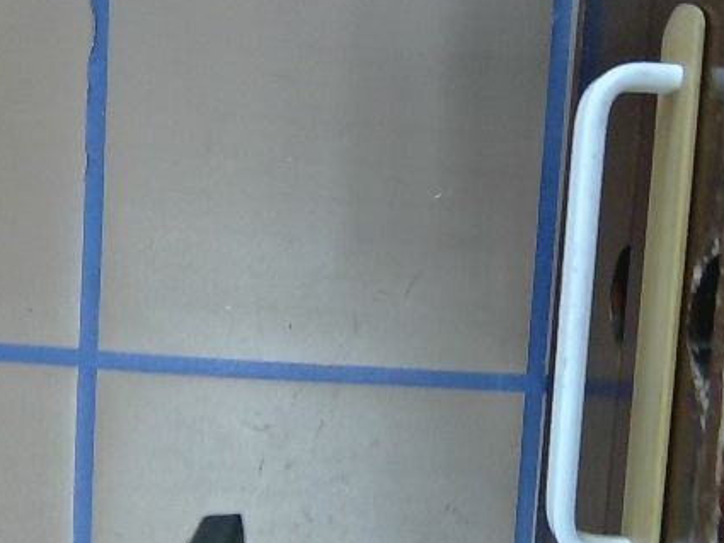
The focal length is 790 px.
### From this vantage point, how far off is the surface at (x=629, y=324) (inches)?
About 11.4 in from the camera.

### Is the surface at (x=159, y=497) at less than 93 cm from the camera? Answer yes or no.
yes

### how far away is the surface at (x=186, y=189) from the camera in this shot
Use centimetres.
Its depth is about 42.0 cm.

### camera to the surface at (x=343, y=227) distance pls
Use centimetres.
It's 41.9 cm away.

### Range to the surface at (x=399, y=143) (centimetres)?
Roughly 41.5 cm from the viewpoint.

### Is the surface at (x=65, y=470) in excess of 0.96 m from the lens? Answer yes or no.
no

